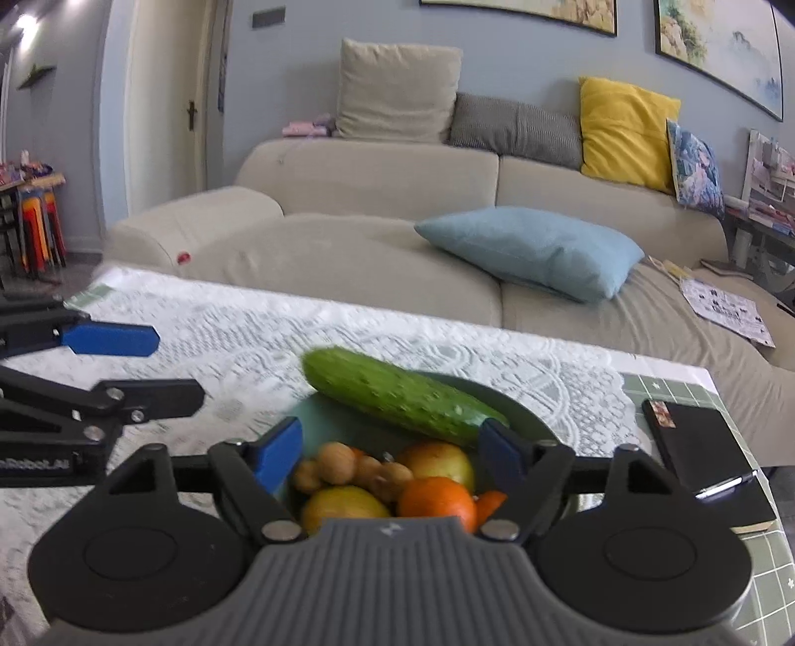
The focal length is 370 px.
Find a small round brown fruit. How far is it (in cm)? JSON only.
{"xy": [335, 458], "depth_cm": 22.1}
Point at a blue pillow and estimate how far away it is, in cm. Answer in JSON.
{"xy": [572, 256], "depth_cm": 62.1}
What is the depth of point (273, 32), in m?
1.18
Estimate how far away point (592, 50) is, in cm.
96.6
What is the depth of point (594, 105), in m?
1.02
